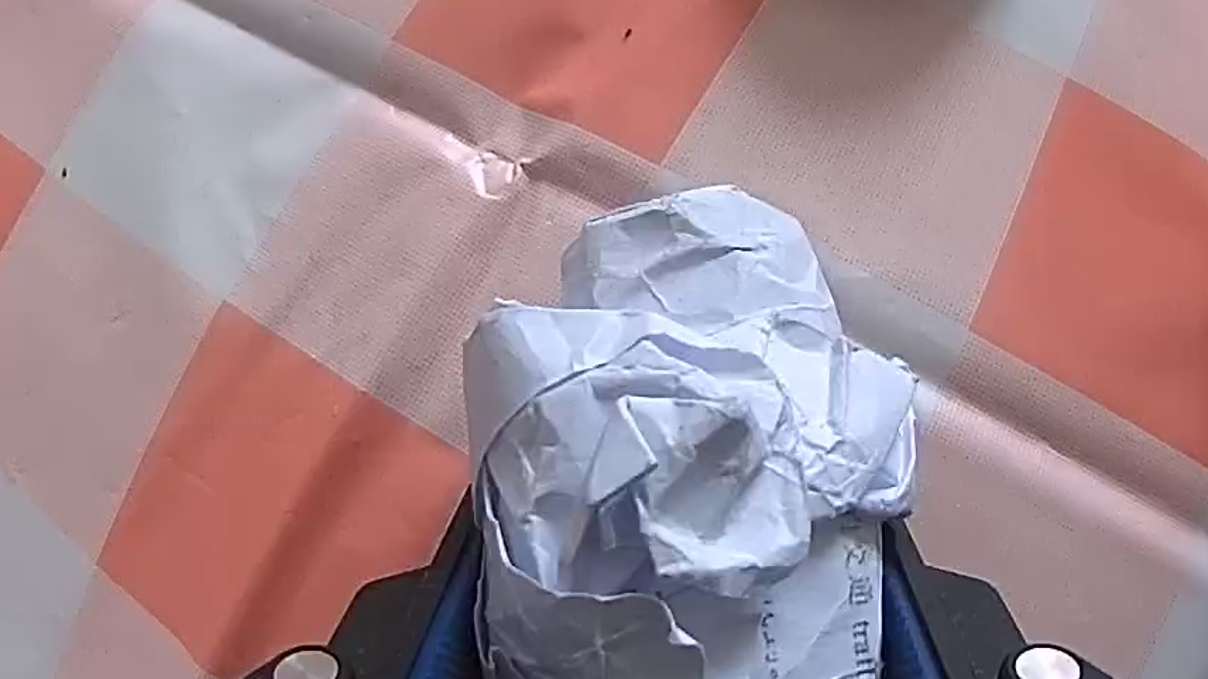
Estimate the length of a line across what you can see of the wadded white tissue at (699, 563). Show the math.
Real size ~ 4.1 cm
Opposite edges: (484, 563), (879, 563)
Apparent size = 879 - 484 = 395 px
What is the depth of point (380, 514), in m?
0.128
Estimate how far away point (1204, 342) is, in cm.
13.6
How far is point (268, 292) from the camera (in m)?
0.136
